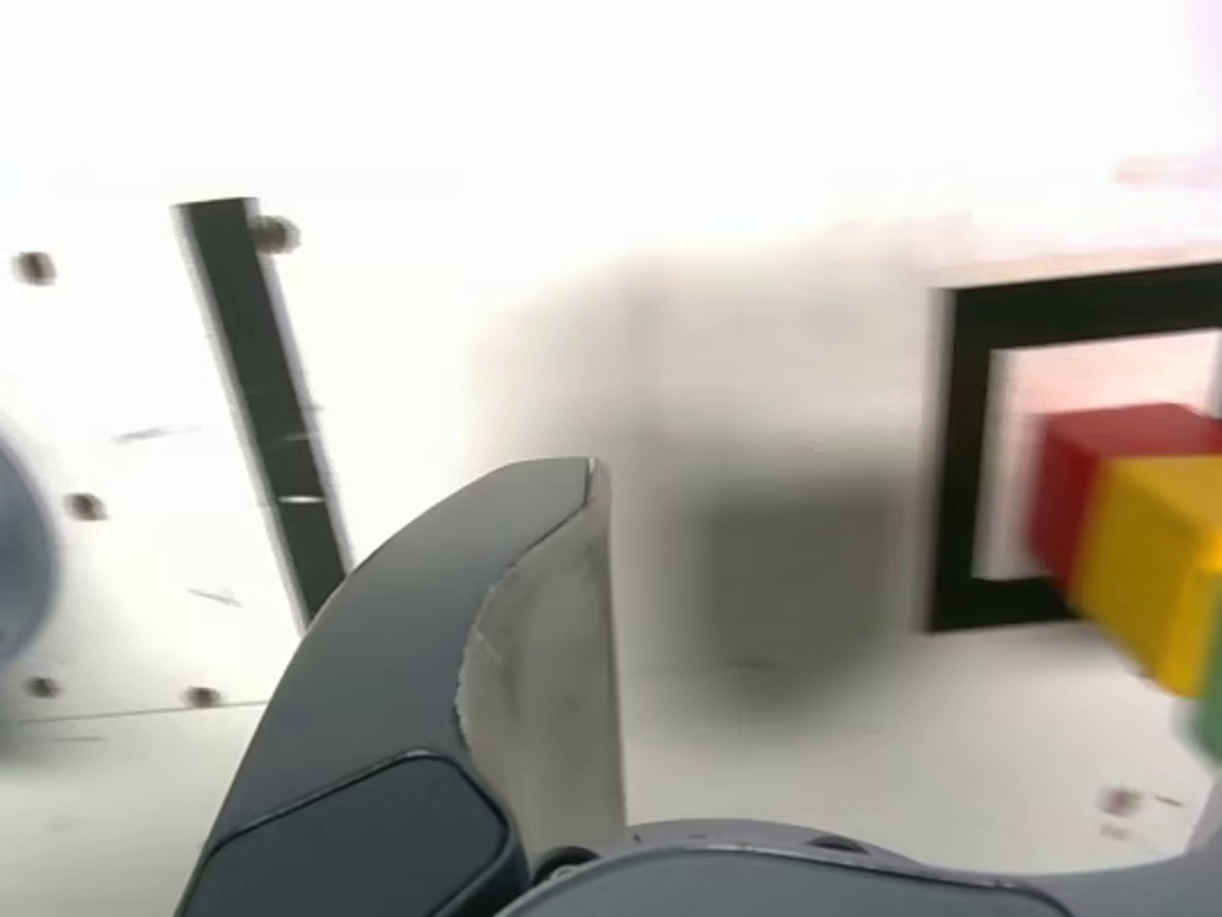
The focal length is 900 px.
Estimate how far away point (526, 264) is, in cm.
22.7
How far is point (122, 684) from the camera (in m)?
0.284
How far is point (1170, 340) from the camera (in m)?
0.237
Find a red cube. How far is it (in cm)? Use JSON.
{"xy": [1087, 436], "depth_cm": 23.0}
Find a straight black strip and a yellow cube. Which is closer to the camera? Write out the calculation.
Straight black strip: at (262, 365), depth ≈ 23.9 cm
Yellow cube: at (1188, 521), depth ≈ 18.5 cm
Comparison: 18.5 < 23.9
Closer: yellow cube
